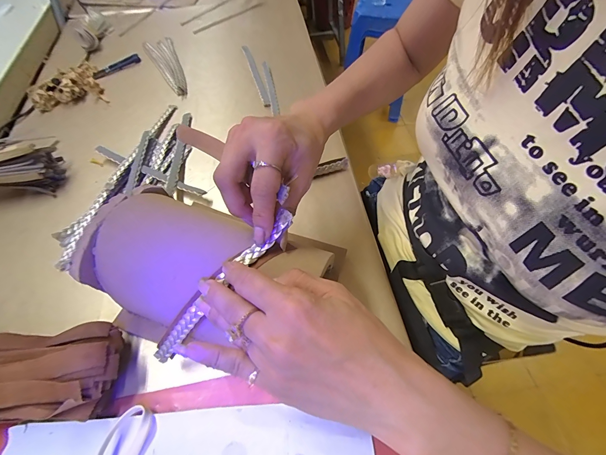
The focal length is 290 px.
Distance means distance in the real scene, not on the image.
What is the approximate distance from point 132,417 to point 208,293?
0.163 m

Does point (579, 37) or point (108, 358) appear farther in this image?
point (108, 358)

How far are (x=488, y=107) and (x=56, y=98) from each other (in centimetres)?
64.5

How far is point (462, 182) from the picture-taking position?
0.216m

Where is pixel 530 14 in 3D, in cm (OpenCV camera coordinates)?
(12.9, -12.1, 16.7)

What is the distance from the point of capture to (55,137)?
46.4 cm

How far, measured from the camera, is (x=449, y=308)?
328mm

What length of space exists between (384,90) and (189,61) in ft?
1.364

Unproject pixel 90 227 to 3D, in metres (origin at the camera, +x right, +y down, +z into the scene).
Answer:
(-0.176, 0.000, 0.244)

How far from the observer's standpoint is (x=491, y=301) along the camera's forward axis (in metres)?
0.292

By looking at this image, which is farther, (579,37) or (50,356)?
(50,356)

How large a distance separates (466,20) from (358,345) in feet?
0.770

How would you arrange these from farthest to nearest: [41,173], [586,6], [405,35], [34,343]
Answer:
[41,173], [405,35], [34,343], [586,6]

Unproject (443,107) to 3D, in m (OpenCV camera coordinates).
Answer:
(0.106, -0.091, 0.223)

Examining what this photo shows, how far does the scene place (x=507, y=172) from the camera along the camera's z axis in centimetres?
18.8

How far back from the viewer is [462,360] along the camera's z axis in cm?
34.6

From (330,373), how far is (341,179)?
0.295 m

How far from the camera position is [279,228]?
0.225m

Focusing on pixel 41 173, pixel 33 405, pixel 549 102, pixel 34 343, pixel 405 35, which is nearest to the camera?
pixel 549 102

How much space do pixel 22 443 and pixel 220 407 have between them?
0.570ft

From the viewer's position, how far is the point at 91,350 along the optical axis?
0.257m

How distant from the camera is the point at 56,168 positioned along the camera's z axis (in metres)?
0.432
